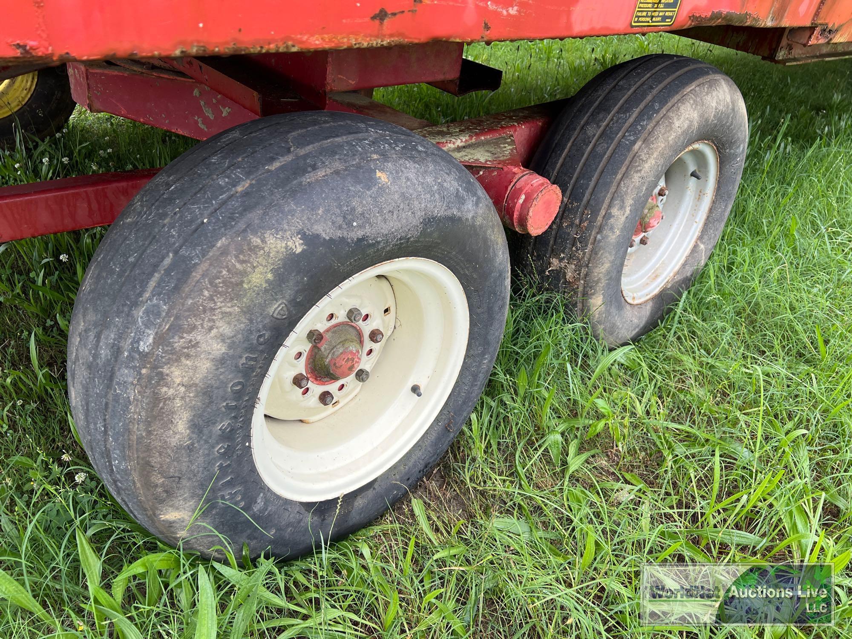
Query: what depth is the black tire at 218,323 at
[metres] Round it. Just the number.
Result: 1.2
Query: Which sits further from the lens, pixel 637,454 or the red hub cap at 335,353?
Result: pixel 637,454
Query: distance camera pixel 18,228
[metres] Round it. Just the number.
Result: 1.6
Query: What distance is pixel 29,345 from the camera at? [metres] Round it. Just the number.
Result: 1.8
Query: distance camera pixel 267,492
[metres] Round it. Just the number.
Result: 1.4
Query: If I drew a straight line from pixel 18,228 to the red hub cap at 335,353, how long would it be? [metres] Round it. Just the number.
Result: 0.7
